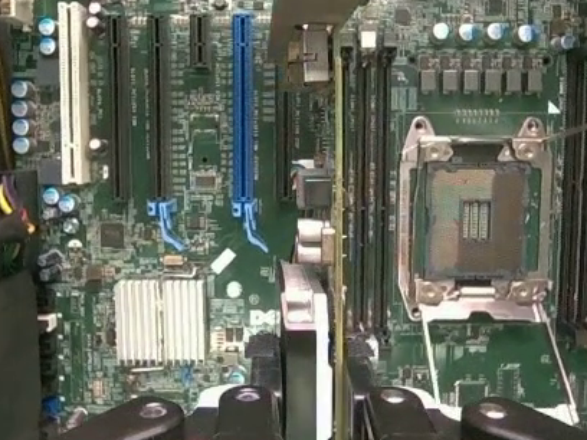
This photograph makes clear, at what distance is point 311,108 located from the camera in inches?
10.89

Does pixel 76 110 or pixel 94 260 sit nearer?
pixel 76 110

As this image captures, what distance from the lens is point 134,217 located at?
282 millimetres

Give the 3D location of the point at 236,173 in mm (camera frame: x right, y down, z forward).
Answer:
(-28, -23, 274)

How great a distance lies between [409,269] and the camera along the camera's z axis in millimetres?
287

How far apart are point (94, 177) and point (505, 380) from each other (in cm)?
23.4

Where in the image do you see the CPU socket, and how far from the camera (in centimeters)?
(475, 210), 28.5 centimeters

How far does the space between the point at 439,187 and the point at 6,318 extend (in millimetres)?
207

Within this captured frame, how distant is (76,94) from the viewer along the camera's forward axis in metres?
0.26

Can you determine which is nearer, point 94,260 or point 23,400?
point 23,400

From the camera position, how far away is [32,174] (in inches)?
10.71

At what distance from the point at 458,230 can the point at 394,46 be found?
0.10 metres

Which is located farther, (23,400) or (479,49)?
(479,49)

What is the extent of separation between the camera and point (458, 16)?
0.27 metres

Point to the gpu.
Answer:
[308,304]

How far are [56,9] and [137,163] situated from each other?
85 mm

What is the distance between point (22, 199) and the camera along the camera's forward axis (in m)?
0.26

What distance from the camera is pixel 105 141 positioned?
0.896ft

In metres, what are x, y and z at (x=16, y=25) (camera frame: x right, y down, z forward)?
(-0.133, -0.094, 0.262)
